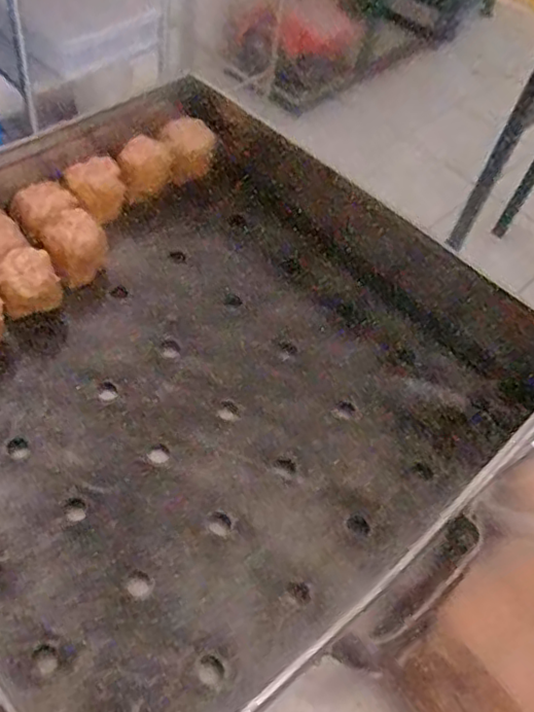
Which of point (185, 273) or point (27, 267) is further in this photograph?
point (185, 273)

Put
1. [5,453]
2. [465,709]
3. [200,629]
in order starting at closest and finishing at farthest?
[465,709]
[200,629]
[5,453]

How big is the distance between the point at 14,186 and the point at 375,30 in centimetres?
235.8

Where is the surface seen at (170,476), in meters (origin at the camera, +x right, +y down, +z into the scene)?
(-0.068, 0.084, 0.435)

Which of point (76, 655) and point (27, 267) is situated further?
point (27, 267)

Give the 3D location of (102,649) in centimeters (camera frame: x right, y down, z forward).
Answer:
(-9.6, 17.1, 35.7)

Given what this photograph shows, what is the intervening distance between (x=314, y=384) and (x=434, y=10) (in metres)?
2.51

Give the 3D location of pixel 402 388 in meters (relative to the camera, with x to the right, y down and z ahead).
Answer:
(0.100, 0.026, 0.503)

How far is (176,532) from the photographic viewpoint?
40.9 centimetres

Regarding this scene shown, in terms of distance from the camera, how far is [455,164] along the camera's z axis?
219.4 cm

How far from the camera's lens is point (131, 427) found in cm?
45.4

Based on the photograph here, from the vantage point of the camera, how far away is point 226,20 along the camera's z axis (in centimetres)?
215.2

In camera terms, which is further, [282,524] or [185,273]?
[185,273]

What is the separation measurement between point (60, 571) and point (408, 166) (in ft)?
6.72

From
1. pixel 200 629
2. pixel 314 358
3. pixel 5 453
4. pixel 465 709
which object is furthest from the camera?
pixel 314 358

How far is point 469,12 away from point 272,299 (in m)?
2.49

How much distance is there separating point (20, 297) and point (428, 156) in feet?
6.52

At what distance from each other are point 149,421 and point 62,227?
161 mm

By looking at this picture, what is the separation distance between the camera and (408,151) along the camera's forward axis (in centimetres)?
224.1

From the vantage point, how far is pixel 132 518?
1.346 feet

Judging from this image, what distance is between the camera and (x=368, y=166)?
2204 mm

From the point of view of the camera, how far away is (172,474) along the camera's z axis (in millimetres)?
436

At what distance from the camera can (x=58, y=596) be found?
36.7 centimetres
